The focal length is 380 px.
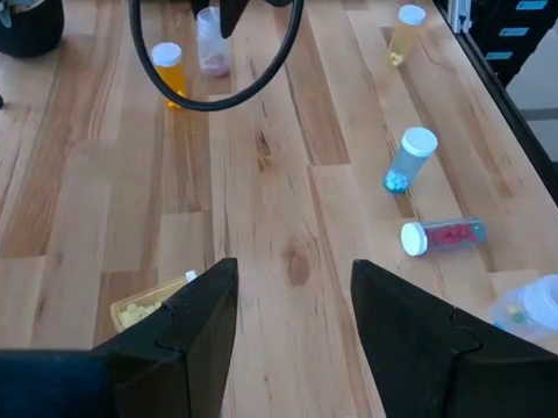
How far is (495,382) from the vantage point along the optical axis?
5.2cm

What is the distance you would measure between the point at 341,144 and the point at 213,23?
7.06 inches

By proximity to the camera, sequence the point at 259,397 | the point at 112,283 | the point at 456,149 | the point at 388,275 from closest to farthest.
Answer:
the point at 388,275, the point at 259,397, the point at 112,283, the point at 456,149

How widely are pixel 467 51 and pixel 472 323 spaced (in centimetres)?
50.7

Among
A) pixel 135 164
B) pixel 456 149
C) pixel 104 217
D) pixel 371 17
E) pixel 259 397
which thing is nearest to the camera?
pixel 259 397

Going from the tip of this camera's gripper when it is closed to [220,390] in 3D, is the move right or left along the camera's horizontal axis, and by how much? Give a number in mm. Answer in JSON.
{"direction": "left", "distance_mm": 19}

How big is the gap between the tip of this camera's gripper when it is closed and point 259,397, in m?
0.18

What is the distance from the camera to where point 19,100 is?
0.38 meters

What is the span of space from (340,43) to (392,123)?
14.2 cm

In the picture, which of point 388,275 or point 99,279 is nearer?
point 388,275

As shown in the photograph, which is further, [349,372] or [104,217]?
[104,217]

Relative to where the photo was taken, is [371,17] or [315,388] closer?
[315,388]

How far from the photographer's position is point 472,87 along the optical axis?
442 millimetres

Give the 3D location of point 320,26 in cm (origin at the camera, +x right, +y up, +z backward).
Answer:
(5.3, 23.6, -48.7)

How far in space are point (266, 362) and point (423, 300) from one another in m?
0.21

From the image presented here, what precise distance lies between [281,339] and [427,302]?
21.3 centimetres

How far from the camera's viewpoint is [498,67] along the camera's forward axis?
0.69 m

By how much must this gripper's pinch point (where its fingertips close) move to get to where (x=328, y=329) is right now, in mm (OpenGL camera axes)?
(30, -70, -172)

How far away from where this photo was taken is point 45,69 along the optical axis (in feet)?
1.34

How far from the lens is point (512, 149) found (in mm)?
393

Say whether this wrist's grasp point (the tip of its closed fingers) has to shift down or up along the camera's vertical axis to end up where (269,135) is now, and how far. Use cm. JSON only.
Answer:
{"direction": "up", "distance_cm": 9.4}

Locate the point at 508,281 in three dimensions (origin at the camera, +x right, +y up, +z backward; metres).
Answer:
(0.189, -0.060, -0.313)

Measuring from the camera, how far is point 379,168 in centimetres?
36.7

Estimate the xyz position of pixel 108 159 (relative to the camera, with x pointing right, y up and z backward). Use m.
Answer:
(-0.160, 0.046, -0.349)

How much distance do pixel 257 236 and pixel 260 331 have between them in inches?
3.12

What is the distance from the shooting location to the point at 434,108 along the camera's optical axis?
418 mm

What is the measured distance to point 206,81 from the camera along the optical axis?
1.362 feet
